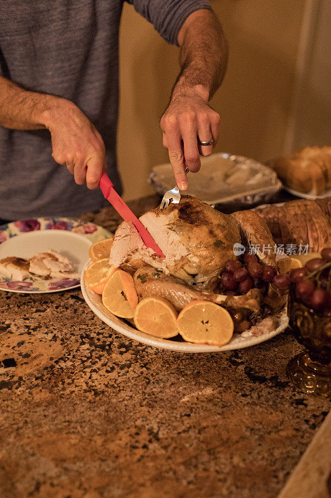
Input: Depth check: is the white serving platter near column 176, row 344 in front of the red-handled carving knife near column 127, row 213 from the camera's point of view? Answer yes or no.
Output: yes
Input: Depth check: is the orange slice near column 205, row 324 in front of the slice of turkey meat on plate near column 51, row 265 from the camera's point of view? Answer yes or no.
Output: yes
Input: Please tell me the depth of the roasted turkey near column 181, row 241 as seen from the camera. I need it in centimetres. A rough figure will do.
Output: 95 cm
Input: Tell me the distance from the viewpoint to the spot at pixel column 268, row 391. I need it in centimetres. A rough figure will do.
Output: 87 cm
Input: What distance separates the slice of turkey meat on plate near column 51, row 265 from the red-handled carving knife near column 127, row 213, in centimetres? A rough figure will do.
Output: 19 cm
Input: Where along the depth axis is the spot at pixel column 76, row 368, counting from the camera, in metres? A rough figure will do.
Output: 0.91 m
